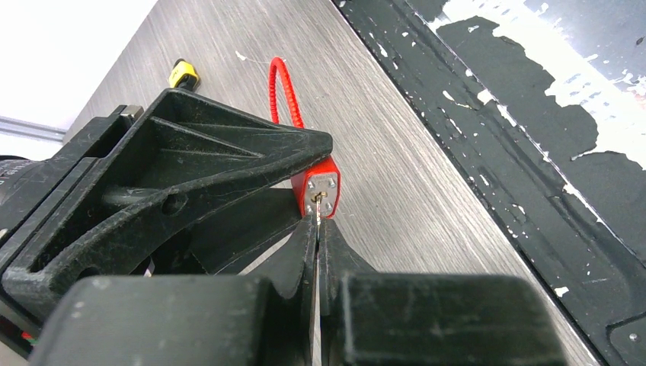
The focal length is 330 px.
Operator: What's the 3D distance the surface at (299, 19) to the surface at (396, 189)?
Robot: 27.1 centimeters
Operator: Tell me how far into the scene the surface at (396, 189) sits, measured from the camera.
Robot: 34.4 centimeters
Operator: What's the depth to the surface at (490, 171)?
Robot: 29.8 centimeters
